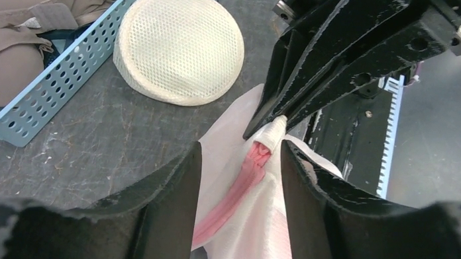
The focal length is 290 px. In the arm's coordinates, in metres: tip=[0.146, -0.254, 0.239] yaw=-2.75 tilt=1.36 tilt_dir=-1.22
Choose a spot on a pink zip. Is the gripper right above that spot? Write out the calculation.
Pink zip: pixel (252, 173)
Where the gripper would land: (231, 165)
Gap right in the image ≈ 0.011 m
Gap up in the image ≈ -0.007 m
Image right, in the arm's axes = (cos(yaw), sin(yaw)) = (cos(-2.75), sin(-2.75)) = (-0.924, -0.382)
Image up, in the arm's axes = (-sin(yaw), cos(yaw)) = (0.382, -0.924)
Move = gap right · image right + gap up · image up = 0.011 · (-0.924, -0.382) + (-0.007) · (0.382, -0.924) = (-0.013, 0.002) m
New position = tip + move = (0.146, -0.254) + (-0.013, 0.002) = (0.133, -0.252) m
Length of the move = √((-0.013)² + 0.002²) = 0.013 m
Lined up (within 0.02 m)? 0.013 < 0.02, so yes
